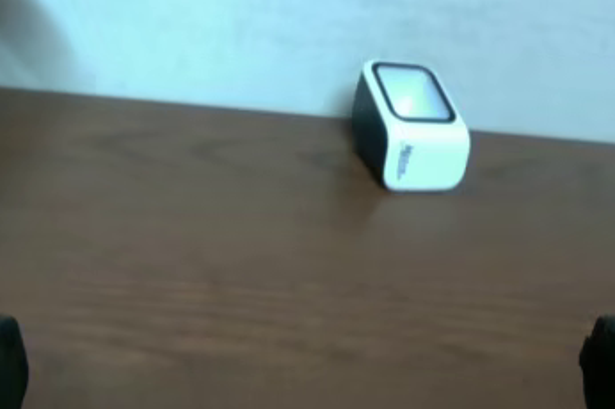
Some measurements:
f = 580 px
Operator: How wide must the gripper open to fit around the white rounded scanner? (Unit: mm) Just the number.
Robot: 112
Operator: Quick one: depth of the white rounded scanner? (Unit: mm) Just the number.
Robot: 519
